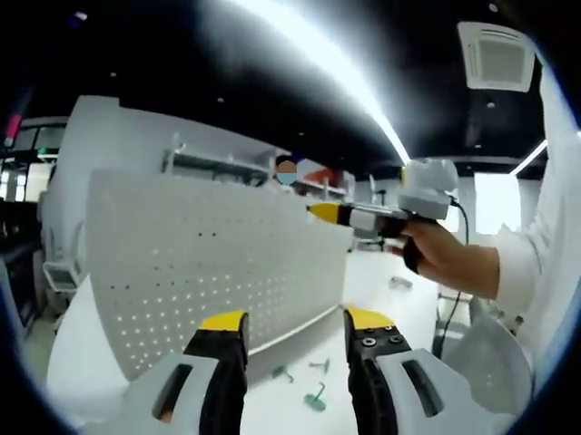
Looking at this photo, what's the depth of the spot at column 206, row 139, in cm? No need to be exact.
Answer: Roughly 269 centimetres from the viewpoint.
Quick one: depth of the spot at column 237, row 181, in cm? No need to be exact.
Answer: Somewhere near 313 centimetres.
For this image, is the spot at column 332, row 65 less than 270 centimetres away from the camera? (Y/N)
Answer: Y
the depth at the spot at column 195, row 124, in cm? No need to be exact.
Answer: Roughly 251 centimetres from the viewpoint.
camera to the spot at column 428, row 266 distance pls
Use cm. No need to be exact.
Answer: Close to 19 centimetres.
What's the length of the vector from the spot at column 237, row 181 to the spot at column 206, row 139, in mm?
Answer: approx 914 millimetres
